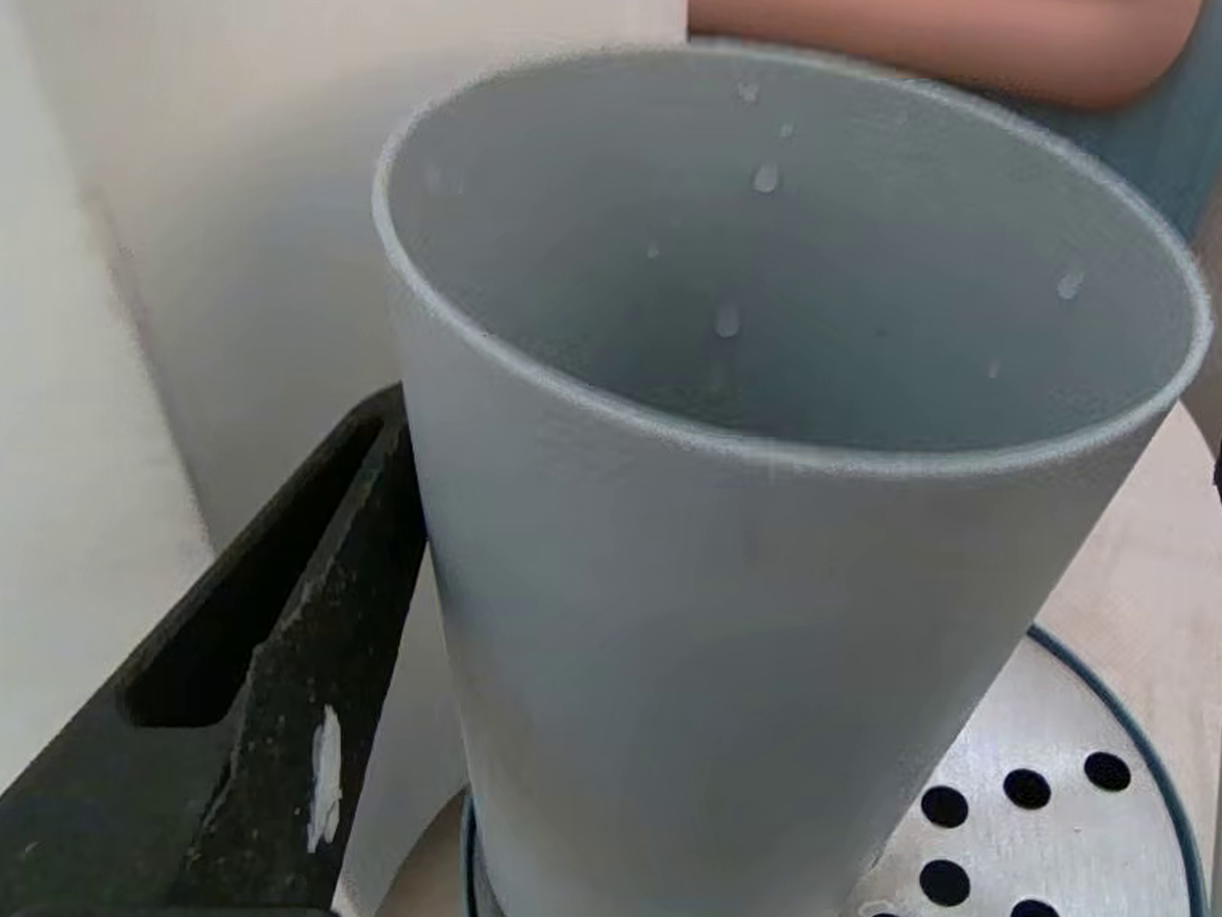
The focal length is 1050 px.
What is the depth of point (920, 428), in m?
0.145
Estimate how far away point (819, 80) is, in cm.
12.4
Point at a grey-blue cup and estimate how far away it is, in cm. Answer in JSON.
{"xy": [802, 319], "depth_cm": 14.4}
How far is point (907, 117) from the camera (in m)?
0.128
